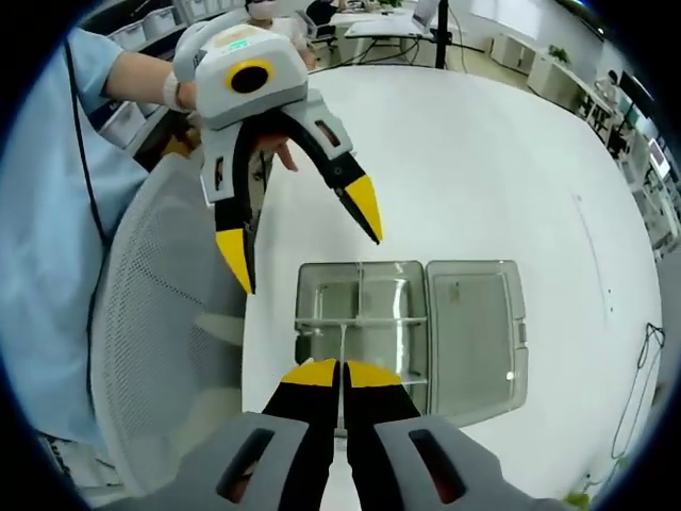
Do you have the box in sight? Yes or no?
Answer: Yes.
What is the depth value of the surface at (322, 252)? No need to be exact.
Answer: It's about 0.26 m away.
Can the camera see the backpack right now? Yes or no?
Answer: No.
